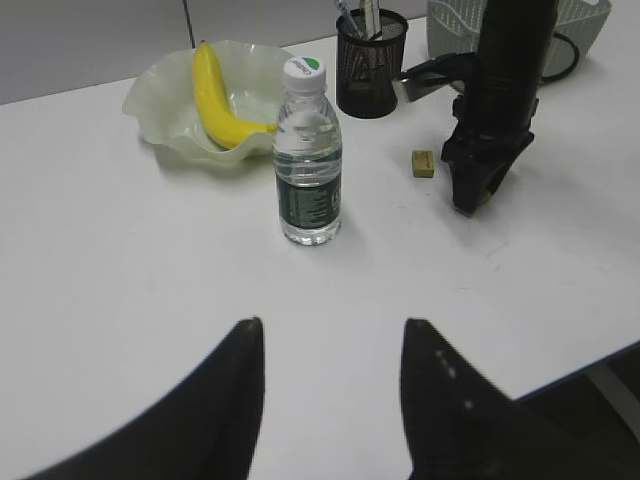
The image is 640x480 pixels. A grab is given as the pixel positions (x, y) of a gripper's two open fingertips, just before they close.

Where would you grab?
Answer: [[268, 109], [344, 107]]

